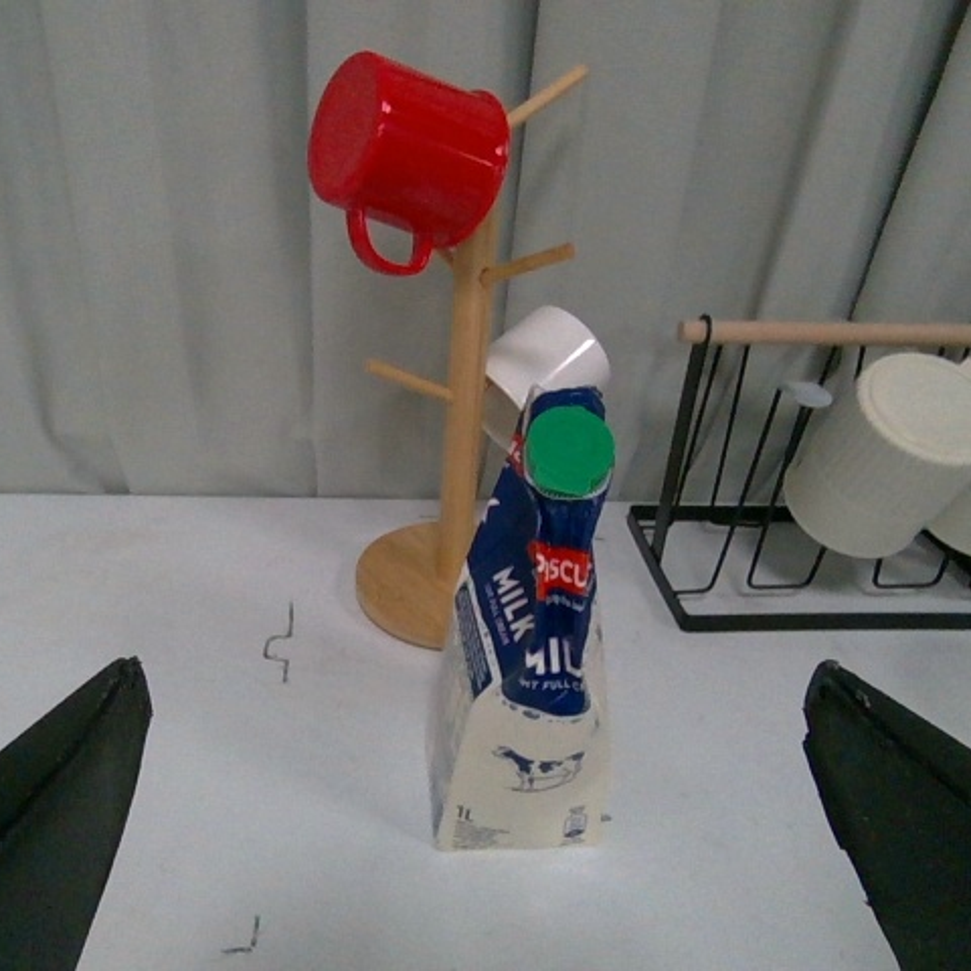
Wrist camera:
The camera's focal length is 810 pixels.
The milk at (531, 648) sits 16.3 centimeters from the gripper's fingertips.
